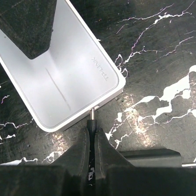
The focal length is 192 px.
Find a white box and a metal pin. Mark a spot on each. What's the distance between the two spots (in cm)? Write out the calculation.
White box: at (71, 88), depth: about 13.8 cm
Metal pin: at (92, 115), depth: about 14.0 cm
Offset across the image: about 2.5 cm
Depth offset = 14.0 - 13.8 = 0.2 cm
Straight-line distance = sqrt(offset across the image^2 + depth offset^2) = sqrt(2.5^2 + 0.2^2) = 2.5 cm
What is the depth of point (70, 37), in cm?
14.3
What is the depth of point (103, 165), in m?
0.078
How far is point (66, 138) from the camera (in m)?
0.159
